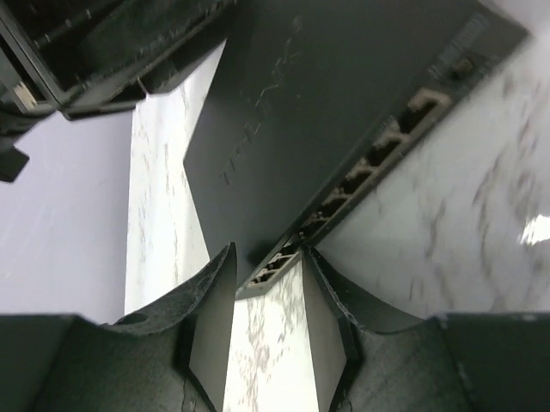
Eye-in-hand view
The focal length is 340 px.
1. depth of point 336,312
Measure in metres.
I'd say 0.078 m.
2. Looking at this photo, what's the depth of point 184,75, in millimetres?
Depth: 185 mm.
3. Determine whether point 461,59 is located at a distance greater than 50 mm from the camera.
Yes.
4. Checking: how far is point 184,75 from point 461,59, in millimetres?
Close to 146 mm.
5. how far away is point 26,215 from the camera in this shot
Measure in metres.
Estimated at 0.521 m.
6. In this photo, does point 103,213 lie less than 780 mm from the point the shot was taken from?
Yes.
